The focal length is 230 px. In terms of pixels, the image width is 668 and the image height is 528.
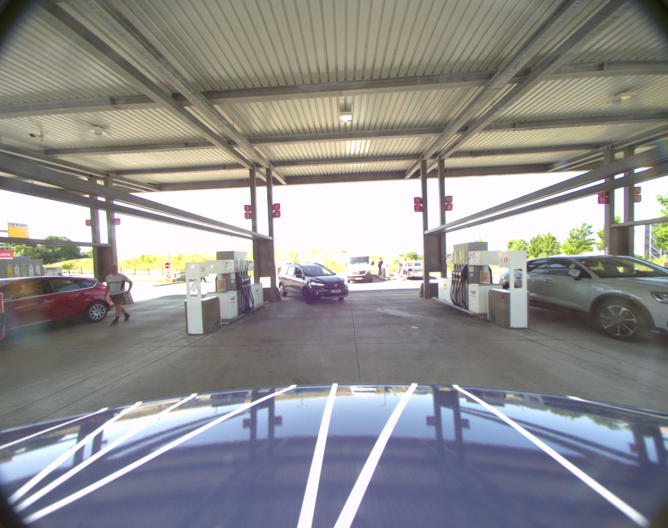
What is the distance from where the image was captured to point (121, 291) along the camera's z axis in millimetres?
6953

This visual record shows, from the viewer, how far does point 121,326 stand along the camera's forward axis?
23.4 feet

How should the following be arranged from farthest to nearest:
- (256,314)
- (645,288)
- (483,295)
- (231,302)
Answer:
(256,314) > (231,302) > (483,295) > (645,288)

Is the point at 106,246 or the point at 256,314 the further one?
the point at 106,246

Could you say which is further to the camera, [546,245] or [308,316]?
[546,245]

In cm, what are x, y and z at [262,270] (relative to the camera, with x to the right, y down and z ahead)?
(-305, 15, 986)

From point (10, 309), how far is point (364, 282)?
673 inches

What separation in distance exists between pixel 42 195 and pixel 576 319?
832 centimetres

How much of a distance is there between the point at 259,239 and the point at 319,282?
106 inches

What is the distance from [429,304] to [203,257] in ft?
170

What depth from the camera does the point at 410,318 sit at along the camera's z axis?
22.7 feet

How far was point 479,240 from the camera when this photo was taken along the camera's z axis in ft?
115

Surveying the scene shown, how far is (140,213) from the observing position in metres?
3.47

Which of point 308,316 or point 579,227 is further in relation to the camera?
point 579,227

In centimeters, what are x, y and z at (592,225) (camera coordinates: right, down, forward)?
(3101, -492, 2833)

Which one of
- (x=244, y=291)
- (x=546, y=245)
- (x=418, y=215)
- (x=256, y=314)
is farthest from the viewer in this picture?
(x=546, y=245)

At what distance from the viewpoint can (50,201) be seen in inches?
101

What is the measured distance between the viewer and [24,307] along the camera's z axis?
18.2ft

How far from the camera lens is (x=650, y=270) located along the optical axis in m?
4.82

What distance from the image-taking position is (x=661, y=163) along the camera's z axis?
7.46ft

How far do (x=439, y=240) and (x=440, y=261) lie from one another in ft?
2.74

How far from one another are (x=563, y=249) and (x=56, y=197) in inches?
1935

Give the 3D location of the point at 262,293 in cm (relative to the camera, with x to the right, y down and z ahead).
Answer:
(-271, 100, 870)
